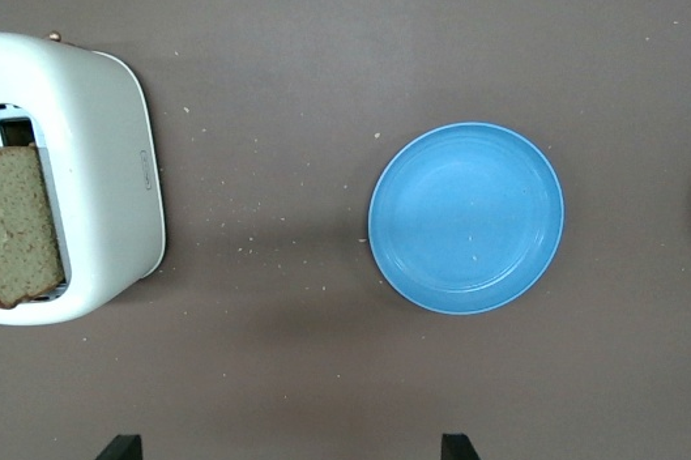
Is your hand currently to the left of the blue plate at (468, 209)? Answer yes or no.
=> Yes.
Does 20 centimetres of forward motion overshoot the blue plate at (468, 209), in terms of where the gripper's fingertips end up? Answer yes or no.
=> No.
